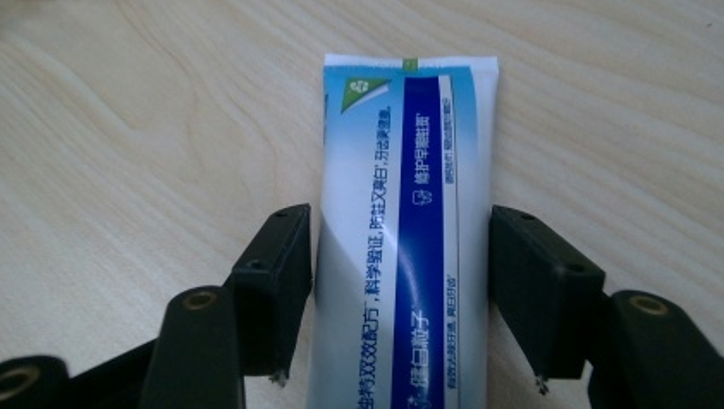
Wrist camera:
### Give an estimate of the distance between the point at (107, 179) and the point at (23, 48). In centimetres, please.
Around 7.3 centimetres.

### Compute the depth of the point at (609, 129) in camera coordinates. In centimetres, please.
About 12.2 centimetres from the camera.

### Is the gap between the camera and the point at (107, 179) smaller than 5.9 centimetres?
no

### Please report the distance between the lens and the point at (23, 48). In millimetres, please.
Approximately 147 millimetres.

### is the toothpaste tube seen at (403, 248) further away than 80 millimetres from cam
yes

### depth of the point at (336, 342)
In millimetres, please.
Looks like 95 millimetres.

